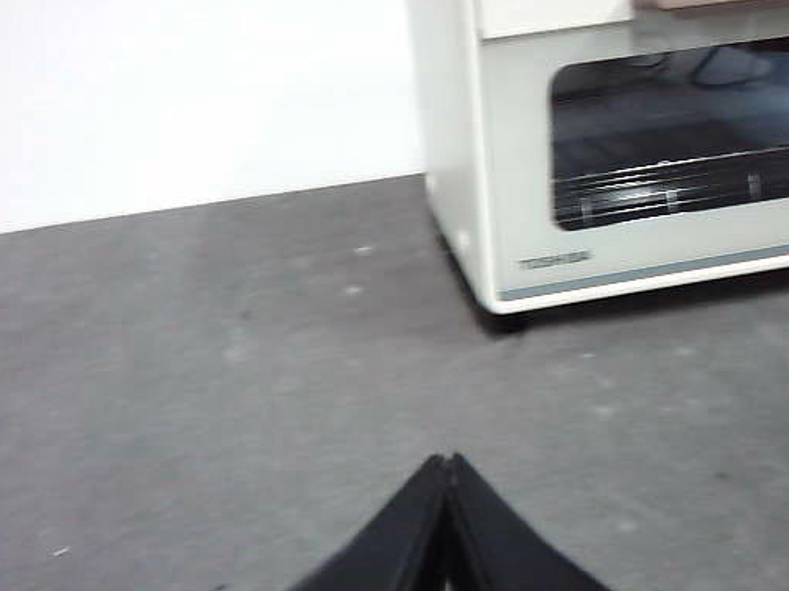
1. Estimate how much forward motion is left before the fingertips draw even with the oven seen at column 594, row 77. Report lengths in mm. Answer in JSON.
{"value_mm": 274}
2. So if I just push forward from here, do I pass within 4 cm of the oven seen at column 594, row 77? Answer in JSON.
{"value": false}
